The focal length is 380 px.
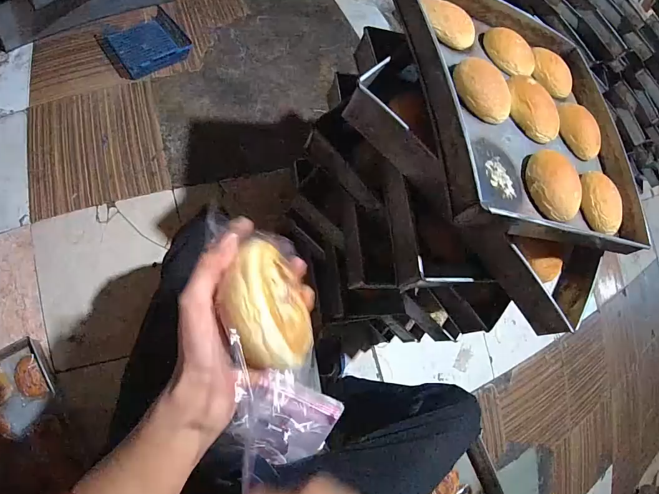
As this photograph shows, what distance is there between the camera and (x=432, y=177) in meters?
0.449

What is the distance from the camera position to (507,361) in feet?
3.659

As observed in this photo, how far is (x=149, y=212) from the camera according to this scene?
874mm

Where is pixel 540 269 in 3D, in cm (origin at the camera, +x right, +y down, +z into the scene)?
(29.3, 2.4, 46.8)

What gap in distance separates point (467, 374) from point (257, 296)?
39.91 inches

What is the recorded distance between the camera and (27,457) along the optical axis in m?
0.580

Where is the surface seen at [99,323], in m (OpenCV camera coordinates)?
(-0.532, 0.174, 0.762)

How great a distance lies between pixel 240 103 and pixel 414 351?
2.820 feet

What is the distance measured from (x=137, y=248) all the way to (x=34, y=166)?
1.303ft

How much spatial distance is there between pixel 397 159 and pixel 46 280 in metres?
0.828

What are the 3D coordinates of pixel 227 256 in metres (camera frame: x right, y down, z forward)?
(-0.067, 0.006, 0.249)

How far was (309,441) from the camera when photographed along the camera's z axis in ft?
1.637

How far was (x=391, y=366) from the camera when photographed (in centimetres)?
98.5

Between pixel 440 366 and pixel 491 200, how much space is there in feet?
2.477

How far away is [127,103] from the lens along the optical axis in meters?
0.935

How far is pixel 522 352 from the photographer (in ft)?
3.778

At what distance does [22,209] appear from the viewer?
74.6 cm
